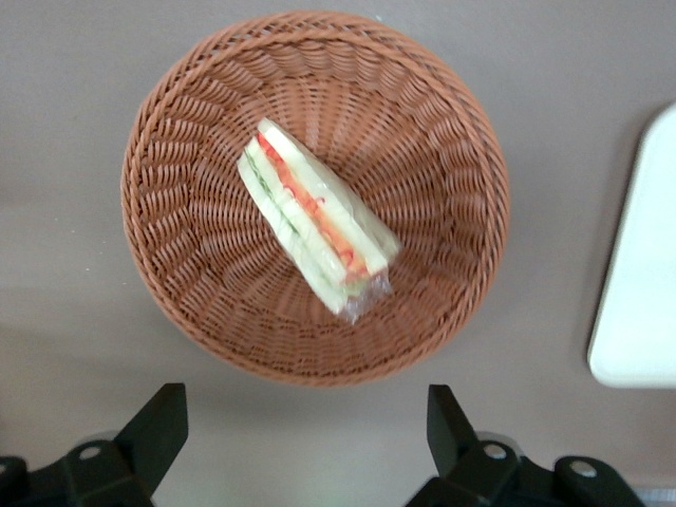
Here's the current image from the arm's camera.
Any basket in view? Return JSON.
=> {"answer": true}
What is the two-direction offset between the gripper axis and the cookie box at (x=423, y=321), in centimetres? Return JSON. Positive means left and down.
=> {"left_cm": null, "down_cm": null}
